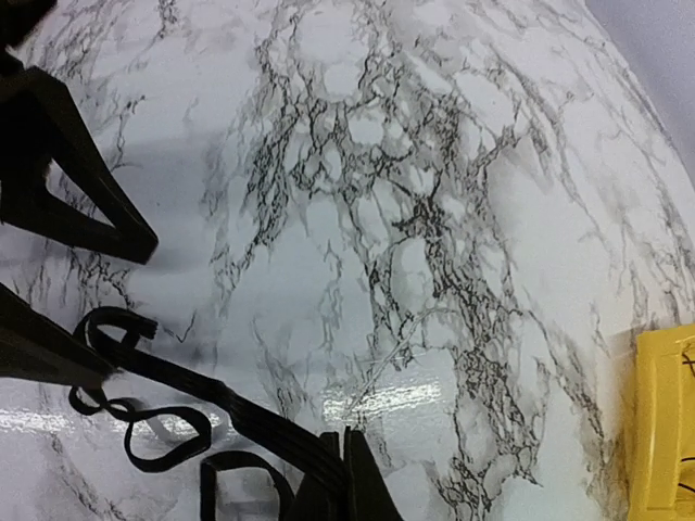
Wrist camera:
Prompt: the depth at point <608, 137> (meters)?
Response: About 0.246 meters.

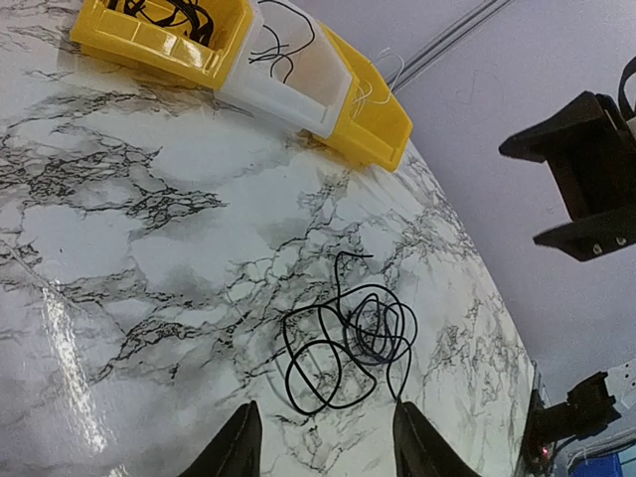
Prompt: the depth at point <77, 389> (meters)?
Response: About 0.100 meters.

